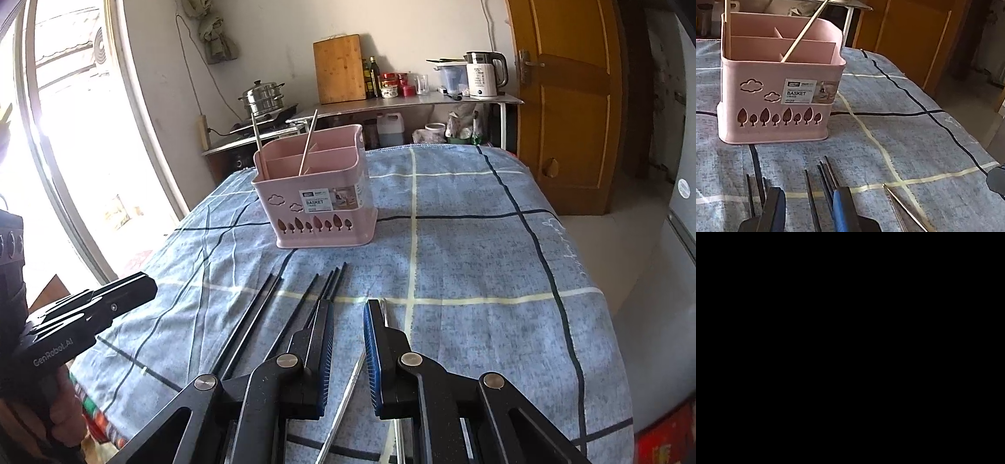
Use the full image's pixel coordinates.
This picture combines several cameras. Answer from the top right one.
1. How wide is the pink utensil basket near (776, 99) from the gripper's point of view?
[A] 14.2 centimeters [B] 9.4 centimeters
[A]
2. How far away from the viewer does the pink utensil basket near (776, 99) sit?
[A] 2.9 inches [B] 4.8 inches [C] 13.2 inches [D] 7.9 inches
[C]
